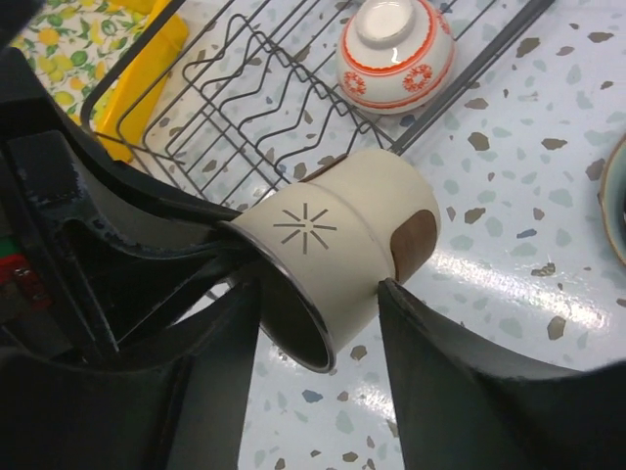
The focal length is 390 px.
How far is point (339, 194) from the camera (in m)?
0.154
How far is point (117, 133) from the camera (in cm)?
43.4
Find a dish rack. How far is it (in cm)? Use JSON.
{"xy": [250, 115], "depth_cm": 43.6}
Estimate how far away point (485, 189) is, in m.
0.347
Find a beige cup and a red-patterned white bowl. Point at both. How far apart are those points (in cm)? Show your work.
Beige cup: pixel (355, 225), depth ≈ 14.7 cm
Red-patterned white bowl: pixel (396, 44), depth ≈ 31.6 cm
Offset across the image ≈ 16.4 cm
Depth offset = 31.6 - 14.7 = 16.9 cm
Straight-line distance = √(offset across the image² + depth offset²) = √(16.4² + 16.9²) = 23.5 cm
